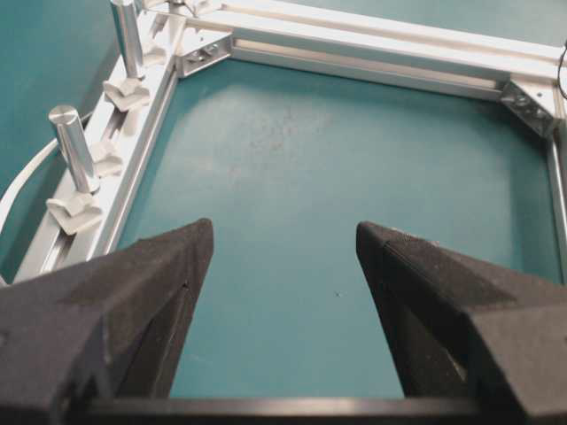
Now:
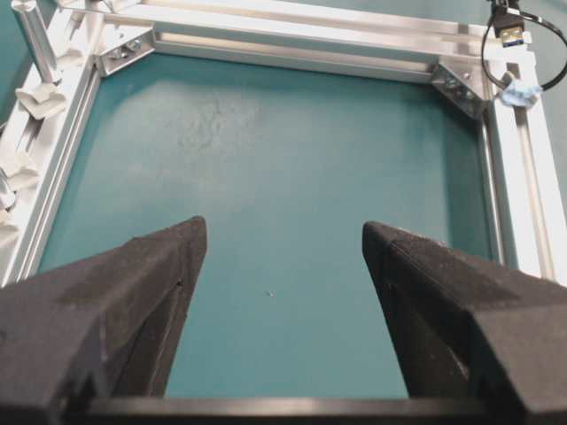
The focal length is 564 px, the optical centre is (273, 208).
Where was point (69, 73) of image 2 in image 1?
[153, 71]
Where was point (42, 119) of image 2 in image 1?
[127, 111]
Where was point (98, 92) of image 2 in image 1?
[175, 92]
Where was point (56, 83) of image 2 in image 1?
[140, 79]
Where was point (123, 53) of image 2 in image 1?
[201, 56]
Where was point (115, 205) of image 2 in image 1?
[188, 199]
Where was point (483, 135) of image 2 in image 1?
[553, 154]
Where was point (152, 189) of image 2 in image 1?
[224, 186]
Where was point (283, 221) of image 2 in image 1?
[351, 225]
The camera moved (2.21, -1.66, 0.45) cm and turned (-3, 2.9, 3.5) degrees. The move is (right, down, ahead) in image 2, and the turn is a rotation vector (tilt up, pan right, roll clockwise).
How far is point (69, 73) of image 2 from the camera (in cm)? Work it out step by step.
Match in image 1: (153, 71)
Lens distortion: small
Without the rotation = (153, 71) rotated by (3, -2.9, -3.5) degrees = (112, 46)
Parallax in x = 112 - 69 = 43 px
Pixels from centre = 112 - 273 = -161 px
Depth = (focal length · move right - pixels from centre · move ahead) / parallax = (564 · 2.21 - (-161) · 0.45) / 43 = (1246.44 - (-72.45)) / 43 = 1318.89 / 43 = 30.7 cm
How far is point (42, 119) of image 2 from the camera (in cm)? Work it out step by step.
Match in image 1: (127, 111)
Lens distortion: small
Without the rotation = (127, 111) rotated by (3, -2.9, -3.5) degrees = (88, 89)
Parallax in x = 88 - 42 = 46 px
Pixels from centre = 88 - 273 = -185 px
Depth = (focal length · move right - pixels from centre · move ahead) / parallax = (564 · 2.21 - (-185) · 0.45) / 46 = (1246.44 - (-83.25)) / 46 = 1329.69 / 46 = 28.9 cm
